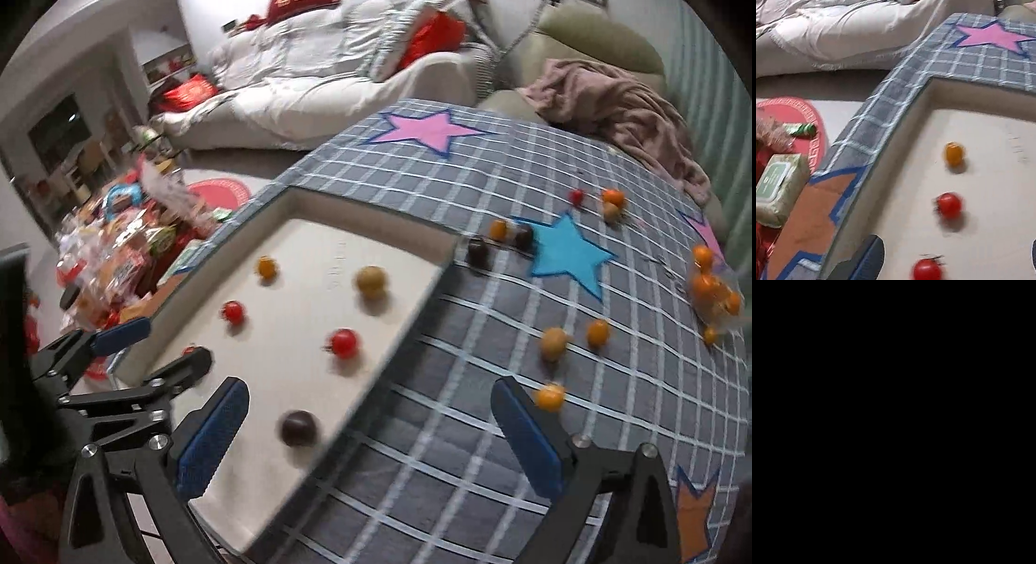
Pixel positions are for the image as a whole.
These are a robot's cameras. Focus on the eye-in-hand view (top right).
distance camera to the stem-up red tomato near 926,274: 0.132m.
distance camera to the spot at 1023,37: 0.454m.
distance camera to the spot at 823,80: 1.570m.
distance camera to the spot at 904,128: 0.236m.
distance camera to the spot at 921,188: 0.203m.
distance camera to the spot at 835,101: 1.372m.
